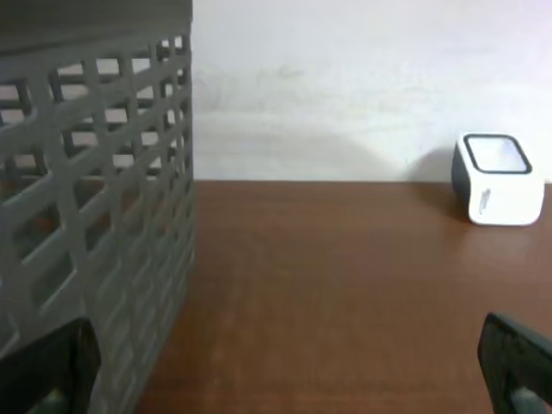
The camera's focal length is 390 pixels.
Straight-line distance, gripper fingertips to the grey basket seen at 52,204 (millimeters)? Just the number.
108
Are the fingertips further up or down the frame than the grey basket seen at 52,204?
down
